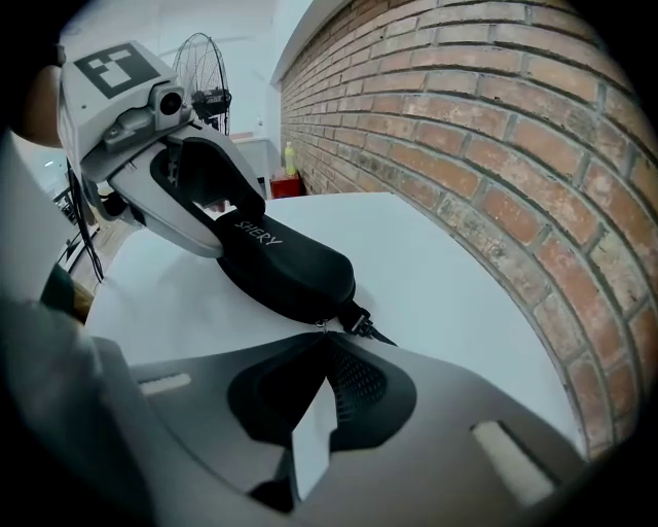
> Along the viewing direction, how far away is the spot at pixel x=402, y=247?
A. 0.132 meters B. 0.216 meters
B
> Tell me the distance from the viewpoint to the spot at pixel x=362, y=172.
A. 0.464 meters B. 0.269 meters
A
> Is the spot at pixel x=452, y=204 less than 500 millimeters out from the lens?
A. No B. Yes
B
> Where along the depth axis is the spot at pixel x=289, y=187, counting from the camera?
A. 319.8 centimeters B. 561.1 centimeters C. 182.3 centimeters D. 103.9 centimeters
D
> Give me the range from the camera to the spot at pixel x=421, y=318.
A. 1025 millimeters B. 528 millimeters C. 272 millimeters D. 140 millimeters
D
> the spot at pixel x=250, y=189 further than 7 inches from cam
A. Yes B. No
B
